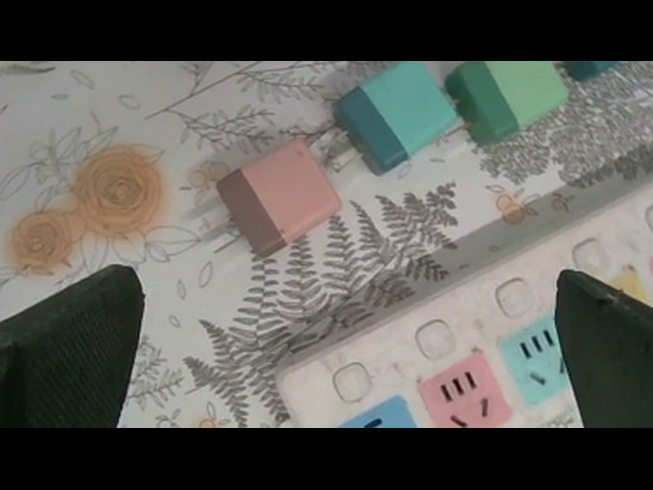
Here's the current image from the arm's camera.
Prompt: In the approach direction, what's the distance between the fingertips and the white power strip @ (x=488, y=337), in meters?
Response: 0.069

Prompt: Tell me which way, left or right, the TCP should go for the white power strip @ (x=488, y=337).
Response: right

